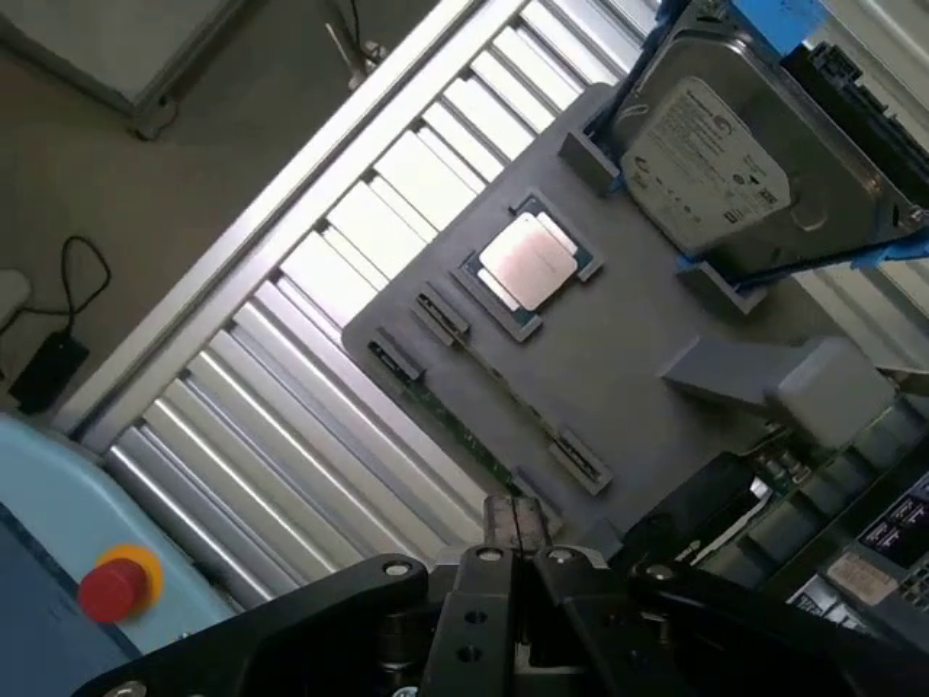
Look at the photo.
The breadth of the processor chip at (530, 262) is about 1.6 inches.
